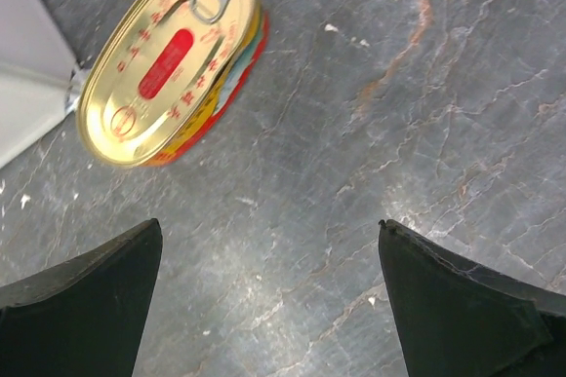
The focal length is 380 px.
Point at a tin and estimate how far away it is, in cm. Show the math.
Location: (179, 57)
Opposite edges: (118, 25), (232, 101)
Size in pixels = sqrt((232 - 118)**2 + (101 - 25)**2) = 137 px
Physical size ~ 8.3 cm
Depth = focal length * physical size / size in pixels = 380 * 8.3 / 137 = 23.0 cm
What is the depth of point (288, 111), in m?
0.261
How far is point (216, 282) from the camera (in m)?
0.279
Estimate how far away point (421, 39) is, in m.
0.243
